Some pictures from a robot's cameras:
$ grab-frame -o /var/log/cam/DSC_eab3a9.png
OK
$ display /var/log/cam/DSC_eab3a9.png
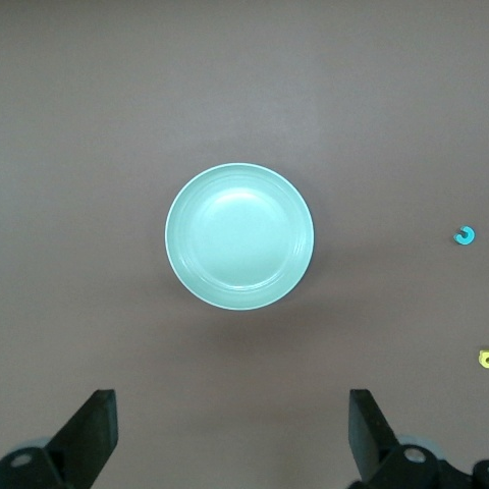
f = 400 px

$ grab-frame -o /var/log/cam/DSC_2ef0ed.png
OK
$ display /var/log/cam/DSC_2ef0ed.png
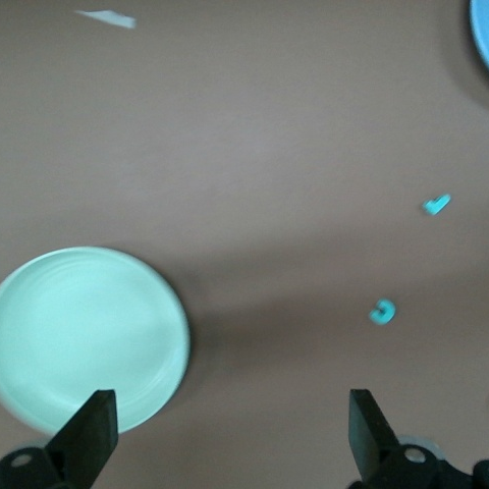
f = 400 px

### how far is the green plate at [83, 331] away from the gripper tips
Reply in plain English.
Straight-line range from the fingertips to the green plate at [83, 331]: 300 millimetres.

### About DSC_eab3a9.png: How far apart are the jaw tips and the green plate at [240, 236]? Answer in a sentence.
Measured from the fingertips, the green plate at [240, 236] is 389 millimetres away.

